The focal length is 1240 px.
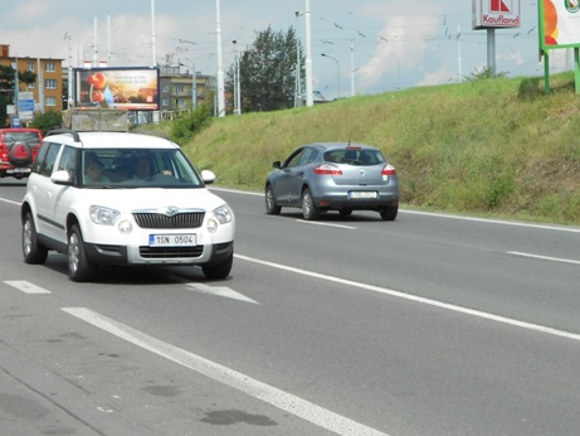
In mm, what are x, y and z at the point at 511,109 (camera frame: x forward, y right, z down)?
(37761, 6809, -3346)

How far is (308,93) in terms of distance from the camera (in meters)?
61.8

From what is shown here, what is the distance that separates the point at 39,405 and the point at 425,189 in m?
27.4

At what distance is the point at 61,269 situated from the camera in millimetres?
15632

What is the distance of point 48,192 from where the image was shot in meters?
15.4

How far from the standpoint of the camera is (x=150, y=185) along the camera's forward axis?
1451 centimetres

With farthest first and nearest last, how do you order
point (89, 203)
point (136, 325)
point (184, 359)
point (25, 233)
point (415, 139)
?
point (415, 139) → point (25, 233) → point (89, 203) → point (136, 325) → point (184, 359)

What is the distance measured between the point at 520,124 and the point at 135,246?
928 inches

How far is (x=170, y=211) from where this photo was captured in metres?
13.6

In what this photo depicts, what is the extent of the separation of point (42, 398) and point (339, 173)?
57.0ft

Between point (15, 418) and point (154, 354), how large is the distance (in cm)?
225

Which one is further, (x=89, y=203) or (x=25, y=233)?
(x=25, y=233)

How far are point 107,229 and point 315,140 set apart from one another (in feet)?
120

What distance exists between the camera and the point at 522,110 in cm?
3679

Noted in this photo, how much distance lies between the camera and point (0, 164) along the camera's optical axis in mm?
42140

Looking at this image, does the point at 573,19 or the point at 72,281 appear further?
the point at 573,19

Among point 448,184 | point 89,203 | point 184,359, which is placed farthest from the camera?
point 448,184

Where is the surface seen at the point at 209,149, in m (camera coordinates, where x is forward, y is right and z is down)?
(62.47, -4.06, -3.46)

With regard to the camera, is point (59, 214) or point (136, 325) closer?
point (136, 325)

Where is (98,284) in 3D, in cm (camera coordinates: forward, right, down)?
(1400, -215, 74)

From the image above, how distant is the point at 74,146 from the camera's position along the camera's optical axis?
1511 cm

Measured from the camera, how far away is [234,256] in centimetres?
1750

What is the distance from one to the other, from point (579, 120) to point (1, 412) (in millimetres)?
27002
